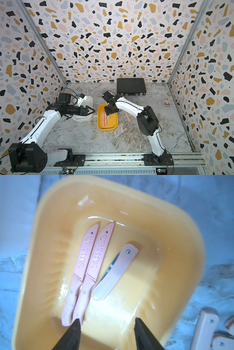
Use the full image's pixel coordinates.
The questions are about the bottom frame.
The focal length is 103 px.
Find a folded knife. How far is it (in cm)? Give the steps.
Pixel: (116, 271)
Edges: (95, 300), (133, 245)
Size in pixels = √((133 - 95)² + (300 - 245)²) = 67 px
Physical size ≈ 9.8 cm
Depth = focal length · physical size / size in pixels = 103 · 9.8 / 67 = 15.1 cm
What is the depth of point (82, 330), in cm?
18.9
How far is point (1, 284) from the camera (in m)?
0.209
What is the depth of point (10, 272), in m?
0.201
